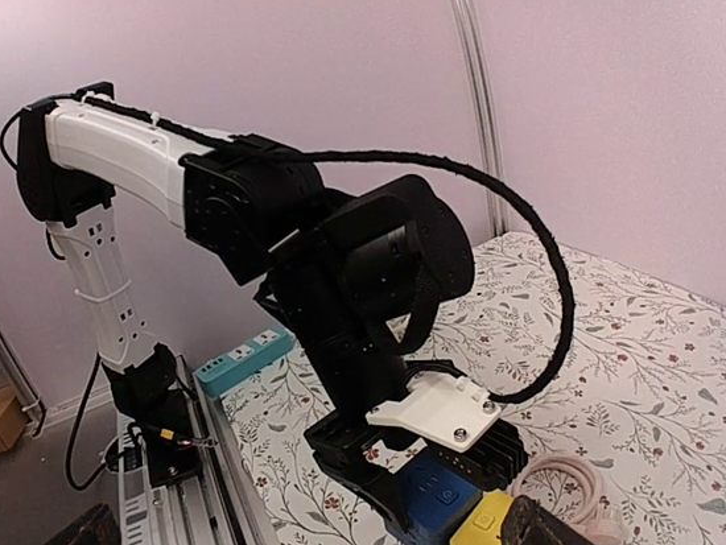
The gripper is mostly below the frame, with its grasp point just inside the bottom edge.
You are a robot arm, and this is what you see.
In which lateral direction, left or right, does the blue socket block located at (440, 500) sit relative to the gripper?
right
How far forward is the blue socket block located at (440, 500), measured from the fingertips along where the gripper points?
0.137 meters
